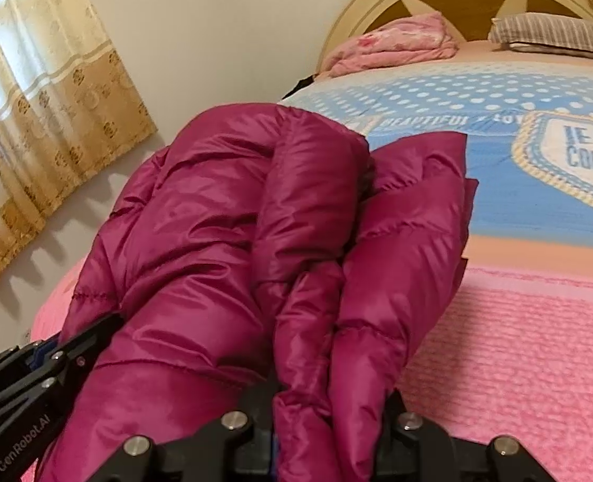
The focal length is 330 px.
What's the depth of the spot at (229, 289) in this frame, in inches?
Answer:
4.6 in
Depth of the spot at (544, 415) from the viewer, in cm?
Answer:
12.4 cm
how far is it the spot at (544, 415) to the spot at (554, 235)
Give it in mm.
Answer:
173 mm
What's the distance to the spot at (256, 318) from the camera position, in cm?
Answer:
11.3 cm
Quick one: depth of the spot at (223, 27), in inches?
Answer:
69.4 in
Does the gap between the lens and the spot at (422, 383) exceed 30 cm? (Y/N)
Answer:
N
